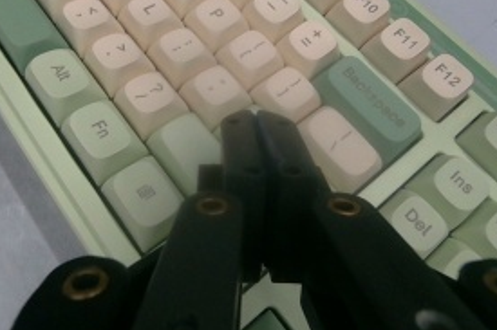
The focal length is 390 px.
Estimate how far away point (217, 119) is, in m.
0.122
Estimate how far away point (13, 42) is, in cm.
12.4
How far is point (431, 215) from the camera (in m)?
0.113
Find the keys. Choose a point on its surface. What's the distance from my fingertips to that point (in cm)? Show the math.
Where the fingertips would meet: at (252, 156), depth ≈ 11.2 cm
Keys: at (286, 94), depth ≈ 12.7 cm
Forward = object depth - fingertip depth = 12.7 - 11.2 = 1.5 cm
Right of the fingertips ≈ 1.2 cm
Down from the fingertips ≈ -1.9 cm
Distance = √(forward² + right² + down²) = √(1.5² + 1.2² + (-1.9)²) = 2.7 cm
